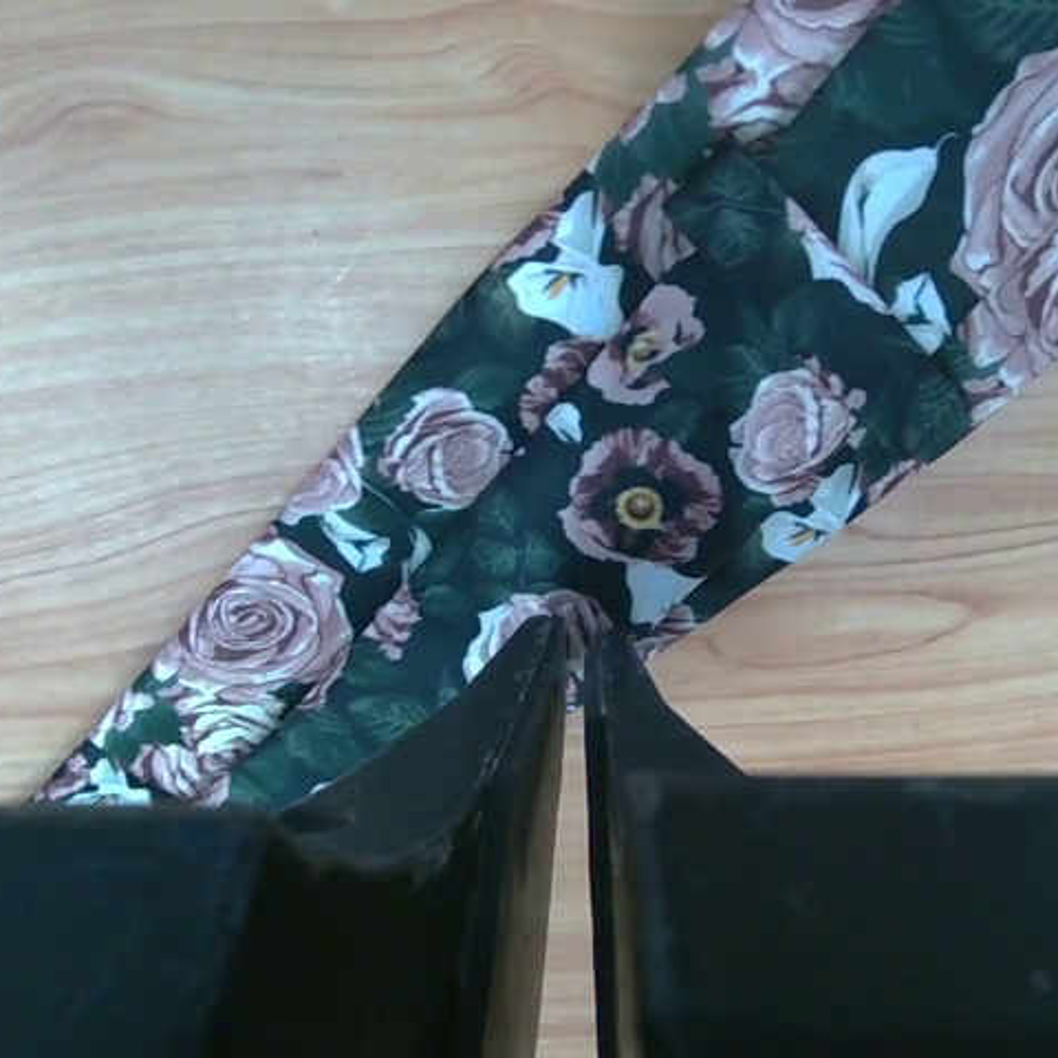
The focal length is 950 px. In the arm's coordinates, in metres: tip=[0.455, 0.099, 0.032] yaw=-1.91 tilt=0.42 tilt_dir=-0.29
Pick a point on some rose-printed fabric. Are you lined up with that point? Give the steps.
Rose-printed fabric: at (913, 177)
Where the gripper would land: (573, 624)
Error right in the picture ~ 0.045 m
Error up in the picture ~ 0.068 m
Picture right, in the arm's axes = (cos(yaw), sin(yaw)) = (cos(-1.91), sin(-1.91)) = (-0.333, -0.943)
Picture up, in the arm's axes = (-sin(yaw), cos(yaw)) = (0.943, -0.333)
Move = error right * picture right + error up * picture up = 0.045 * (-0.333, -0.943) + 0.068 * (0.943, -0.333) = (0.049, -0.065) m
New position = tip + move = (0.455, 0.099) + (0.049, -0.065) = (0.504, 0.034) m
Length of the move = sqrt(0.049**2 + (-0.065)**2) = 0.081 m
Lined up (within 0.02 m)? 0.081 >= 0.02, so no
